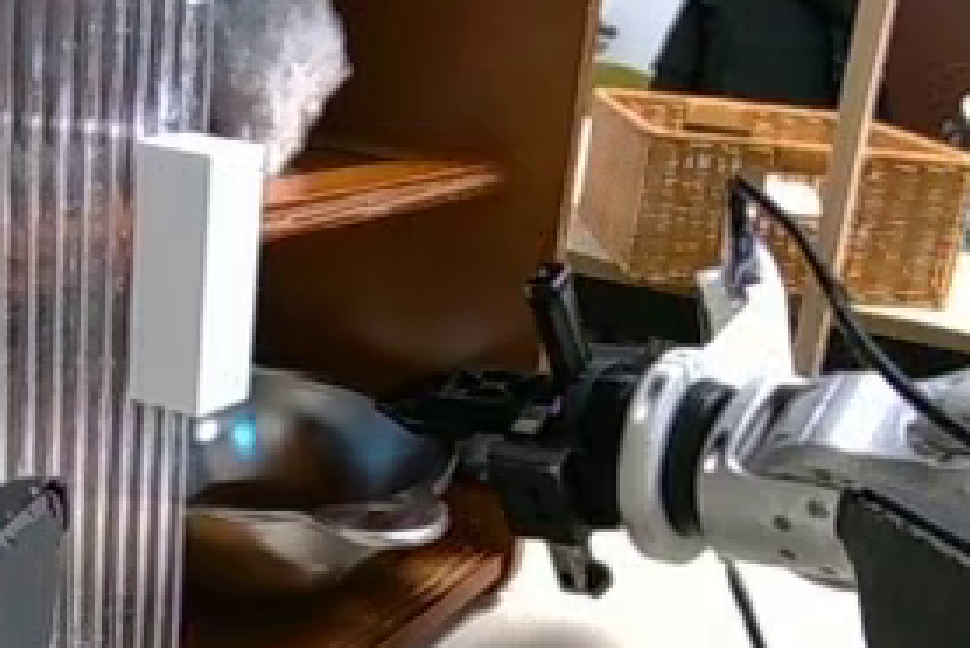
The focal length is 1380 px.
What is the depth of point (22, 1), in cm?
25.0
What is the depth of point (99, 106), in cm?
27.5
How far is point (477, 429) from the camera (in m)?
0.499
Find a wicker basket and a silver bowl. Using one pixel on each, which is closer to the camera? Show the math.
Wicker basket: pixel (901, 236), depth ≈ 106.2 cm
Silver bowl: pixel (309, 481), depth ≈ 47.8 cm
Comparison: 47.8 < 106.2
Closer: silver bowl
